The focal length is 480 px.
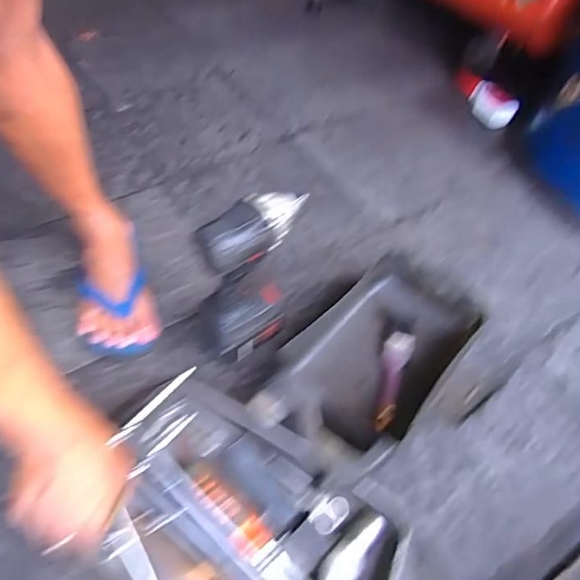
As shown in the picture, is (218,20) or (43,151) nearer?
(43,151)

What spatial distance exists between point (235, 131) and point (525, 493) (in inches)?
31.47

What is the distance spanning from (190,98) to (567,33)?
32.06 inches

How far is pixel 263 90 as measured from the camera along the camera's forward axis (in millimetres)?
1113

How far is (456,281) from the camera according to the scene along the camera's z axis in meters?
0.762

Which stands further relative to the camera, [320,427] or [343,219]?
[343,219]

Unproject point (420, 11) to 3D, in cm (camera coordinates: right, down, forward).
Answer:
(35.6, -77.0, 133.0)

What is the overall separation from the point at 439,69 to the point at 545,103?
28.5 cm

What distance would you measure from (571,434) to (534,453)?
6.3cm

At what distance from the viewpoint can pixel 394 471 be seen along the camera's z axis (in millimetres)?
647

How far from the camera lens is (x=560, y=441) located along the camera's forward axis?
687 millimetres

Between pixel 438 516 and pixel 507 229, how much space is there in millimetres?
562

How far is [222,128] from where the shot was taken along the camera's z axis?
1.013 metres

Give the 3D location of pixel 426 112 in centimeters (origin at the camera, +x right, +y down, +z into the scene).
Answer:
(31.9, -42.3, 116.0)

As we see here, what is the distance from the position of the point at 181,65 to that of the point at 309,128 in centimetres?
37.6

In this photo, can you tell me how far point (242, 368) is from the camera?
2.252 ft

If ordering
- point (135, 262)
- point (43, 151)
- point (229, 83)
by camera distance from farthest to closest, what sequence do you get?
1. point (229, 83)
2. point (135, 262)
3. point (43, 151)

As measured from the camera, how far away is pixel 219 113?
105.0 centimetres

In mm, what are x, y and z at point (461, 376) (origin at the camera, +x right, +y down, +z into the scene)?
(242, 122, 727)

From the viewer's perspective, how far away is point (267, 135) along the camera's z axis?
0.985 metres

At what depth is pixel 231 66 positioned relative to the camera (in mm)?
1147

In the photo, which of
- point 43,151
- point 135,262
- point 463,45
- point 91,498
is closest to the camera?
point 91,498
